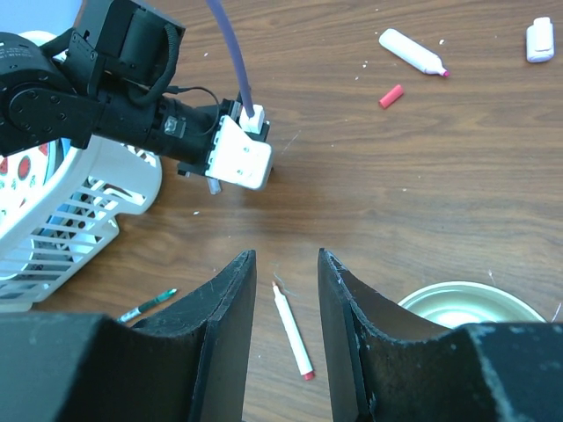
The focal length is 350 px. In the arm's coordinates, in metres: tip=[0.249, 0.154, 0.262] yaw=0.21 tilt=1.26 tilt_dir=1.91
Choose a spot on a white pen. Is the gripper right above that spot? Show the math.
White pen: pixel (303, 364)
Going straight down, the gripper lands at: (374, 308)
Error right in the image ~ -0.078 m
Error up in the image ~ -0.056 m
Image right, in the arm's axes = (cos(yaw), sin(yaw)) = (cos(0.21), sin(0.21)) = (0.978, 0.208)
Image up, in the arm's axes = (-sin(yaw), cos(yaw)) = (-0.208, 0.978)
Move = error right * image right + error up * image up = -0.078 * (0.978, 0.208) + (-0.056) * (-0.208, 0.978) = (-0.065, -0.071) m
New position = tip + move = (0.249, 0.154) + (-0.065, -0.071) = (0.184, 0.083) m
Length of the move = sqrt((-0.065)**2 + (-0.071)**2) = 0.096 m
Lined up (within 0.02 m)? 0.096 >= 0.02, so no
